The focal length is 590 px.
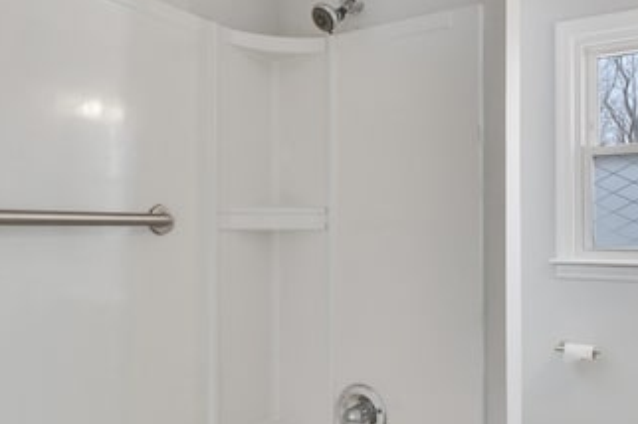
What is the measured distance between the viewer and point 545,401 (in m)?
2.64

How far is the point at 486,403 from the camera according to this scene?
163 centimetres

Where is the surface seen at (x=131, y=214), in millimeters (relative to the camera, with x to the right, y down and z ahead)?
(-468, 14, 1516)

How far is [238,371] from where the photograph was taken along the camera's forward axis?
1.86m

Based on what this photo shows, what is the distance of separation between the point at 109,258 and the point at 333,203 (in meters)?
0.71

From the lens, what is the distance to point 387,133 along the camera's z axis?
183 cm

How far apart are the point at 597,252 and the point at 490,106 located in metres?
1.29

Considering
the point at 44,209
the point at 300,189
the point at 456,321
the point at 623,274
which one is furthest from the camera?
the point at 623,274

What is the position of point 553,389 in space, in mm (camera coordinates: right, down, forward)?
(1093, 827, 2628)

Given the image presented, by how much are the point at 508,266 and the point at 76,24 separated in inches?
49.7

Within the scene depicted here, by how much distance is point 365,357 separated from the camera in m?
1.82

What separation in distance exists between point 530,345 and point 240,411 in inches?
59.5

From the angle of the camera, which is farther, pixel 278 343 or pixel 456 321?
pixel 278 343

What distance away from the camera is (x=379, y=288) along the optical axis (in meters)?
1.81

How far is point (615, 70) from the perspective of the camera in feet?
8.77

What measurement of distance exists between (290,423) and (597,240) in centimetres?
164

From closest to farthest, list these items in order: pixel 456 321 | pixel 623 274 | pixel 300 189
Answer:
pixel 456 321 → pixel 300 189 → pixel 623 274

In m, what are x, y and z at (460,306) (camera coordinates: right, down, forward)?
(0.41, 0.28, 1.67)

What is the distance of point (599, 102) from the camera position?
2.70m

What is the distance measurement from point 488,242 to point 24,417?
125 centimetres

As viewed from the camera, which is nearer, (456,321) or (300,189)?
(456,321)

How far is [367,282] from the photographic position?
183cm

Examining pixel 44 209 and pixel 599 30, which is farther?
pixel 599 30
